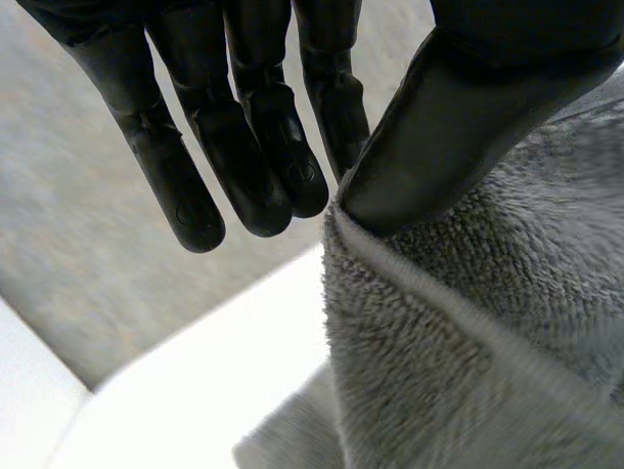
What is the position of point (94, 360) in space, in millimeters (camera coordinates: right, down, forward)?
(-349, 203, 640)

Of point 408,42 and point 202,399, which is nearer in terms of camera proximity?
point 202,399

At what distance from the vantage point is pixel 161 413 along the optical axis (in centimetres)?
46.1

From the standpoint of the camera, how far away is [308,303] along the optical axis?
1.696ft

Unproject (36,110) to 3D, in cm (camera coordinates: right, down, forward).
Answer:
(-37.6, -17.0, 55.0)

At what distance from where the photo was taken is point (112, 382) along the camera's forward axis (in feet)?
2.050

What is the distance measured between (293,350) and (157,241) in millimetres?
304

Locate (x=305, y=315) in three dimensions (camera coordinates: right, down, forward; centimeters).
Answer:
(-0.8, 10.1, 49.6)

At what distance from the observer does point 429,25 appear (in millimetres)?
631

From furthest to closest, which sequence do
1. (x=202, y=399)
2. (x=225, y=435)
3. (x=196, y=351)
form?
1. (x=196, y=351)
2. (x=202, y=399)
3. (x=225, y=435)

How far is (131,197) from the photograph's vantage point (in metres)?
0.598

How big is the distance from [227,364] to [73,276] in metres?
0.301

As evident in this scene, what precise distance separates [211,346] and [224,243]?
0.549 ft

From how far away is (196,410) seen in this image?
16.89 inches

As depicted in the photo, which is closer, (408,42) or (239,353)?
(239,353)

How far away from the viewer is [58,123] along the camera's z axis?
0.558 meters

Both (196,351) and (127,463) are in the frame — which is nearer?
(127,463)

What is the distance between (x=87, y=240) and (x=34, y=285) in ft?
0.344

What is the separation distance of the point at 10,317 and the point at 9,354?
6.5 cm

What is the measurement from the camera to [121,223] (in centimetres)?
60.3

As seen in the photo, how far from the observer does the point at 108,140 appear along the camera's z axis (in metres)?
0.575

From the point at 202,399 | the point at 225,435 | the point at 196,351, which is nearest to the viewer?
the point at 225,435

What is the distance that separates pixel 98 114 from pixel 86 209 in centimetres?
13.8
